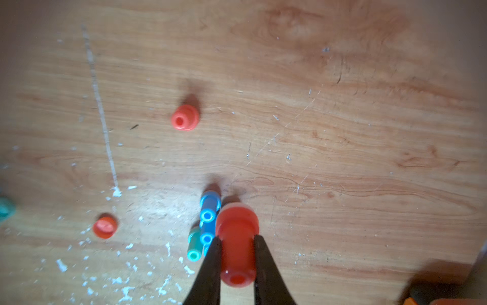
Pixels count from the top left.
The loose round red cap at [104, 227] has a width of three centimetres.
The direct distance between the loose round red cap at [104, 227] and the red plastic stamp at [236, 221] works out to twenty-two centimetres.
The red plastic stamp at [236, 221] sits nine centimetres from the camera.
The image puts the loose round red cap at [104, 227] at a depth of twenty-two centimetres.
